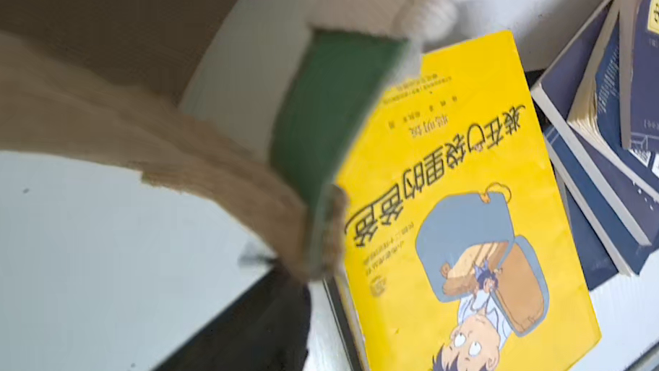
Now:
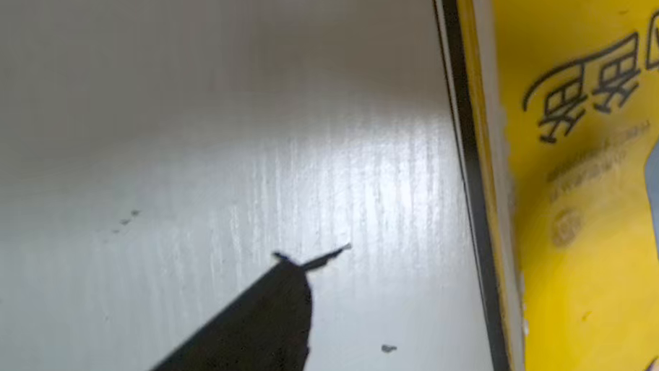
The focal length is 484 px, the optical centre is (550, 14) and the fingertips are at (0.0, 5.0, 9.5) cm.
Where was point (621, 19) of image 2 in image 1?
[388, 180]
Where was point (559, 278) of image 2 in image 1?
[378, 313]
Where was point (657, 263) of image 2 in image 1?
[433, 293]
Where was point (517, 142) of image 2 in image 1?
[344, 250]
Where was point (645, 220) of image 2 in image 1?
[421, 271]
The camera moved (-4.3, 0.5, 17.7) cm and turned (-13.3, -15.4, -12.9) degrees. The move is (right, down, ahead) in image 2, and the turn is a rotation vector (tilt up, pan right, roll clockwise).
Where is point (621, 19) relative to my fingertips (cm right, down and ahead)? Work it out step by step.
Match in image 1: (388, 180)
Lens distortion: small
With the camera's turn undone = (388, 180) rotated by (13.3, 15.4, 12.9) degrees = (510, 34)
Shift in x = 510 - 621 = -111 px
Pixels from centre = 510 - 550 = -40 px
Depth = (focal length * move right - pixels from centre * move ahead) / shift = (484 * (-4.3) - (-40) * 17.7) / (-111) = (-2081.2 - (-708)) / (-111) = -1373.2 / (-111) = 12.4 cm
Right of the camera = (x - centre x) * depth / focal length = (621 - 550) * 12.4 / 484 = 1.8 cm
Down from the camera = (y - centre y) * depth / focal length = (19 - 14) * 12.4 / 484 = 0.1 cm
Offset = (right, down, depth) - fingertips = (1.8, 0.1, 12.4) - (0.0, 5.0, 9.5) = (1.8, -4.9, 2.9) cm
Between the fingers? no
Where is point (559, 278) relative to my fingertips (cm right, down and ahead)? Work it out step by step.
Match in image 1: (378, 313)
Lens distortion: small, but non-square pixels can throw off triangulation
Estimated depth: about 11.9 cm
Right of the camera: about 0.2 cm
Down from the camera: about 6.1 cm
Offset = (right, down, depth) - fingertips = (0.2, 6.1, 11.9) - (0.0, 5.0, 9.5) = (0.2, 1.1, 2.4) cm
Between the fingers? no
